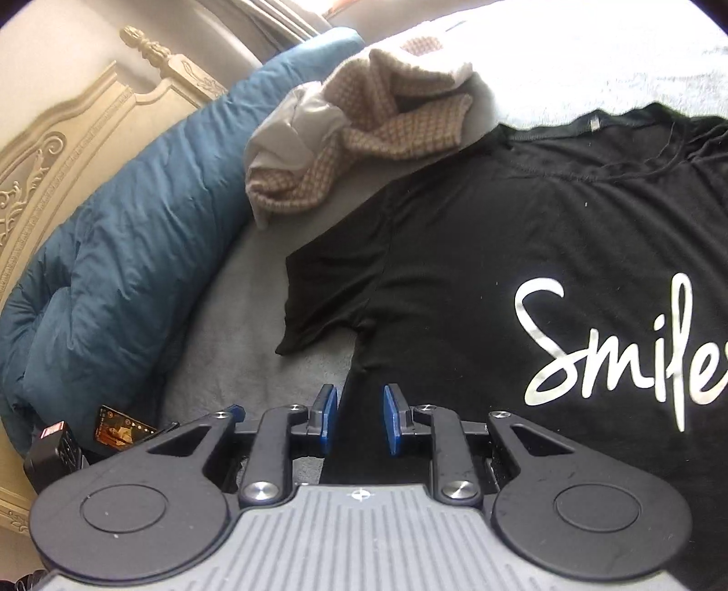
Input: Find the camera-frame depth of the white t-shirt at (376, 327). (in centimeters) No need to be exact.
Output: Not in view.
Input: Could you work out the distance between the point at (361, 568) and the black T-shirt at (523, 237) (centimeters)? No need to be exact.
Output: Around 26cm.
